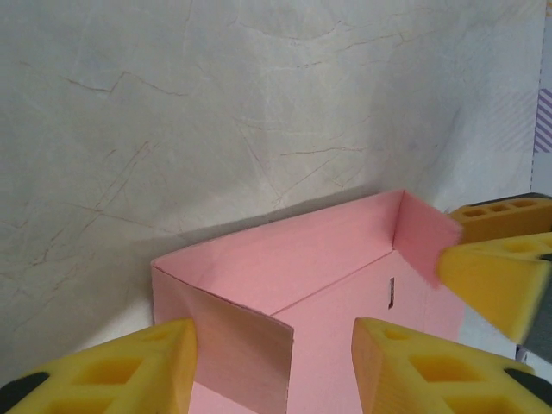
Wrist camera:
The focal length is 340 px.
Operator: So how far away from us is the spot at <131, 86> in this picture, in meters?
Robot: 0.091 m or so.
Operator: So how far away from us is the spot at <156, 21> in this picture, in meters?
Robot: 0.093 m or so.
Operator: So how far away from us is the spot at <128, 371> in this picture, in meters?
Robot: 0.071 m or so.
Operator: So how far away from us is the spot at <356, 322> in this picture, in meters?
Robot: 0.089 m or so.
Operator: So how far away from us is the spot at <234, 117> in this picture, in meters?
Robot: 0.115 m or so.
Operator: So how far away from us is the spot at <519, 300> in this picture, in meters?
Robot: 0.123 m or so.
